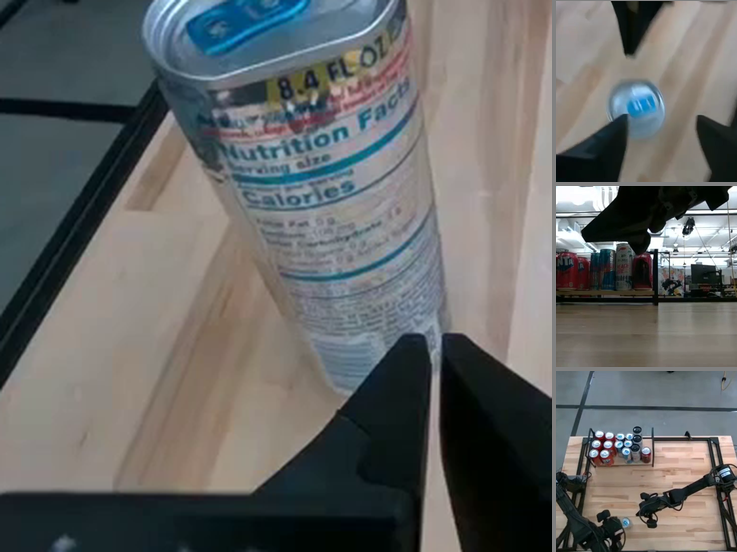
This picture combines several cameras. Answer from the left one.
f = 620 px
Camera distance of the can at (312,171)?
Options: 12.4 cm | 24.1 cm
12.4 cm
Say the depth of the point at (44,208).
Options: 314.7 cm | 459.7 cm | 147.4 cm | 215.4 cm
147.4 cm
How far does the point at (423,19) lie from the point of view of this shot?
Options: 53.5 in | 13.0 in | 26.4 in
13.0 in
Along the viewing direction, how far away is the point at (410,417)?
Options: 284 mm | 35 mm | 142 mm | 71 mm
71 mm
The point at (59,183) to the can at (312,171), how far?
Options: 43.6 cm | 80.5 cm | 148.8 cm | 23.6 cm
148.8 cm
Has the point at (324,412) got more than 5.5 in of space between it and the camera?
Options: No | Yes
Yes
